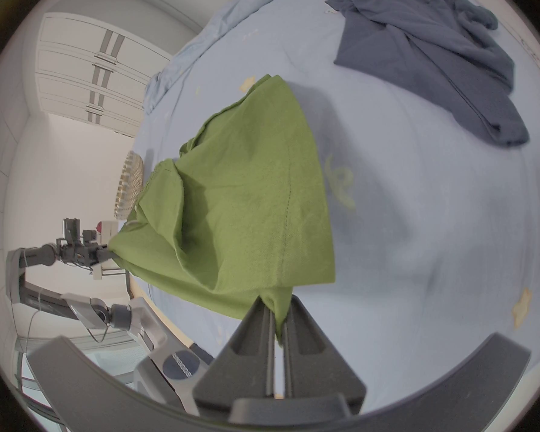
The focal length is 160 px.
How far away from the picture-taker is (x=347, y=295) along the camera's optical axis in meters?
0.108

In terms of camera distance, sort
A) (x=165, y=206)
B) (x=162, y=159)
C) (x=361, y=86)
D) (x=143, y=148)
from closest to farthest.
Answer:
(x=361, y=86) < (x=165, y=206) < (x=162, y=159) < (x=143, y=148)

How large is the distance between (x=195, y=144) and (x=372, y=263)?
0.885 feet

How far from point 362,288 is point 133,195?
0.619 metres

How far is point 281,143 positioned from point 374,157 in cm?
8.1

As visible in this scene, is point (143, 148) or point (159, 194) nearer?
point (159, 194)

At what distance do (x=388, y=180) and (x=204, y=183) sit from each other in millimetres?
201

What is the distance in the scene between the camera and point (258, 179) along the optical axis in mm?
147

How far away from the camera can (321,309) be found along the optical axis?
0.388ft

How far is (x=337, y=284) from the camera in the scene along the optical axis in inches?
4.49

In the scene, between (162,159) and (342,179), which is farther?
(162,159)

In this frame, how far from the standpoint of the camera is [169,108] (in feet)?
1.491

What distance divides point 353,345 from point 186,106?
556 millimetres

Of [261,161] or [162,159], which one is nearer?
[261,161]

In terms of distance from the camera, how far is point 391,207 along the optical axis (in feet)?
0.318

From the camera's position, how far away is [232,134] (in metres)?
0.157

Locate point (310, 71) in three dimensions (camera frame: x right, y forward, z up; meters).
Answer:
(0.049, 0.148, 0.179)

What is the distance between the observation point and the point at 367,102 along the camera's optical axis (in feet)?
0.359

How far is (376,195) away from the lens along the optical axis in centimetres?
10.4

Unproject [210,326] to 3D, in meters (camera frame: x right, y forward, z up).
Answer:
(-0.090, 0.196, -0.163)

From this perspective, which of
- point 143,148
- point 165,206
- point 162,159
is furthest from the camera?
point 143,148

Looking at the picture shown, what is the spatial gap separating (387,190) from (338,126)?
0.236 feet

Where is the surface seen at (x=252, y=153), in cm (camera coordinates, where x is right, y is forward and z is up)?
(-1.8, 15.3, 6.4)
